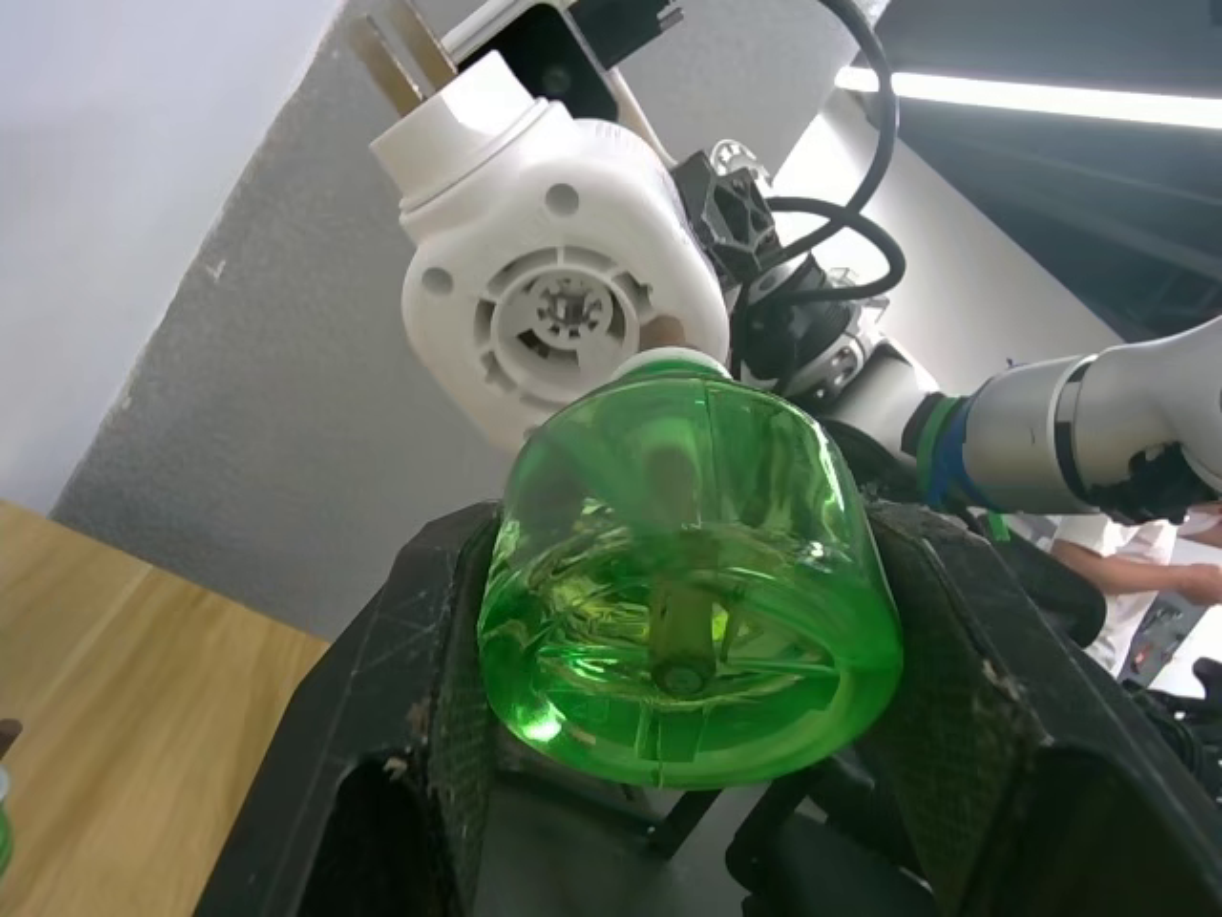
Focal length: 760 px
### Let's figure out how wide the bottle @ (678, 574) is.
About 4.2 cm, judging by the image.

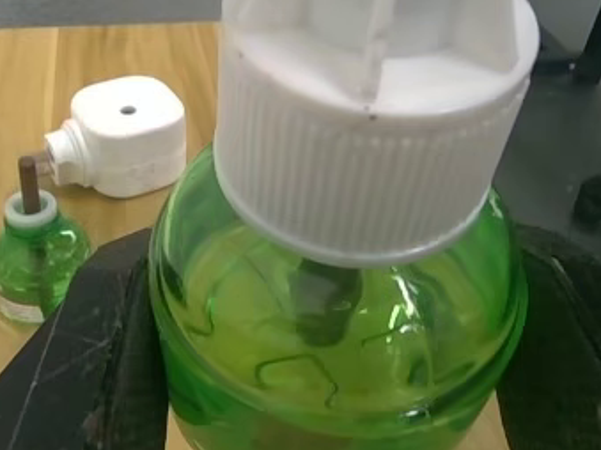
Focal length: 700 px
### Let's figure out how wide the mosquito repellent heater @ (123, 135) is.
About 6.6 cm, judging by the image.

